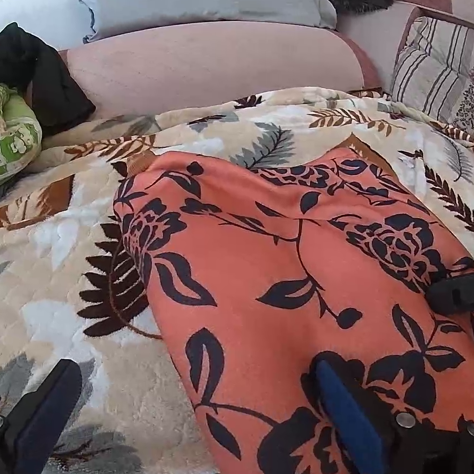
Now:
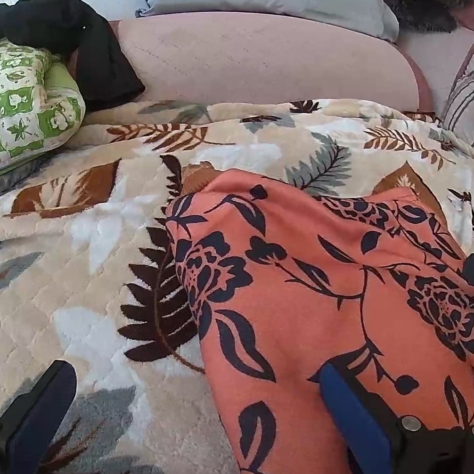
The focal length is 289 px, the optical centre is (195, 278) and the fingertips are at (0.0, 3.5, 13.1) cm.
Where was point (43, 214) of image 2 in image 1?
[9, 228]
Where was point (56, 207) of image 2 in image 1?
[21, 220]
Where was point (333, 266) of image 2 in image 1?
[267, 219]
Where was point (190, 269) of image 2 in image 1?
[133, 234]
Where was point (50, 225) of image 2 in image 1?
[16, 235]
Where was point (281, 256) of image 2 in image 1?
[216, 211]
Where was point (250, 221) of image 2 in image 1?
[186, 188]
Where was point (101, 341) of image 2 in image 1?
[63, 324]
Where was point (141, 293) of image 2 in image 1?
[97, 279]
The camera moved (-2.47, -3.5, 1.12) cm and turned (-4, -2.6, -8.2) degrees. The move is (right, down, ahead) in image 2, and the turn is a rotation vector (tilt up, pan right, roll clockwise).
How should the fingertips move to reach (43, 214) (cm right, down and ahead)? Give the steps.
Match in image 1: (9, 228)
Lens distortion: too large to triangulate
Depth by eye ~ 24.6 cm
Right of the camera ~ -14.8 cm
Down from the camera ~ -6.2 cm
Offset = (right, down, depth) - fingertips = (-14.8, -6.2, 24.6) - (0.0, 3.5, 13.1) = (-14.8, -9.7, 11.5) cm
Would the fingertips close on that exact spot? no
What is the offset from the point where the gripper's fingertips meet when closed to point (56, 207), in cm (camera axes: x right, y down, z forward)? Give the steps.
Match in image 1: (21, 220)
Lens distortion: too large to triangulate
Depth by eye ~ 25.5 cm
Right of the camera ~ -13.7 cm
Down from the camera ~ -7.0 cm
Offset = (right, down, depth) - fingertips = (-13.7, -7.0, 25.5) - (0.0, 3.5, 13.1) = (-13.7, -10.5, 12.4) cm
Would the fingertips close on that exact spot? no
